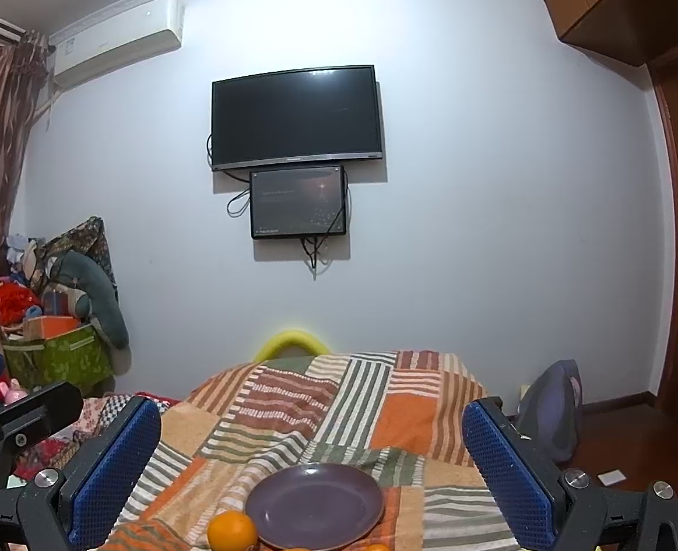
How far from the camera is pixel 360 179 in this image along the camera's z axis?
1.494 meters

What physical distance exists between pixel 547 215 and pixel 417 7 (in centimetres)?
118.1

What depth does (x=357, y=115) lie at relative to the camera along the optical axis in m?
1.404

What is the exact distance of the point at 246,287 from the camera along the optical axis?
61.15 inches

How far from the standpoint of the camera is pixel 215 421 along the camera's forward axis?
63.9cm

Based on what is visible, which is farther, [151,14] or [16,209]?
[16,209]

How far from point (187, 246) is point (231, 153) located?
47.2 cm

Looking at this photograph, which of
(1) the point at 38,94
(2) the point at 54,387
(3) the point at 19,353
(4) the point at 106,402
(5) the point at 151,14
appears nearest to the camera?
(2) the point at 54,387

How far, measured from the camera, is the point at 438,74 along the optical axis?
4.702 feet

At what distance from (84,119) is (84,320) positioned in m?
1.130

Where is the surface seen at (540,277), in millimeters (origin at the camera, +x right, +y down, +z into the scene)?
(938, -4, 1496)

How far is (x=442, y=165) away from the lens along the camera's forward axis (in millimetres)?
1473

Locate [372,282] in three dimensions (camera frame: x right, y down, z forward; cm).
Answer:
(14.1, 2.9, 152.9)

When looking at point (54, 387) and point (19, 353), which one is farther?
point (19, 353)

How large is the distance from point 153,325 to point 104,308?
26.4 cm

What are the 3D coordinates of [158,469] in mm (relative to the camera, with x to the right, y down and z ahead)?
(-294, 317, 478)

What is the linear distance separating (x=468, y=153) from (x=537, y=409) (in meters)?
1.145

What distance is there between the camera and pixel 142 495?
41.4 cm

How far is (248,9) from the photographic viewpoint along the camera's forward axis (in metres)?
1.433

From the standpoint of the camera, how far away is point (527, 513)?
2.67 inches

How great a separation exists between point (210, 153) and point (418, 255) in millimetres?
1030

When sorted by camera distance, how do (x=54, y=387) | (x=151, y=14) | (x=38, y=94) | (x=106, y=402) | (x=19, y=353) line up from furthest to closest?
1. (x=38, y=94)
2. (x=151, y=14)
3. (x=19, y=353)
4. (x=106, y=402)
5. (x=54, y=387)
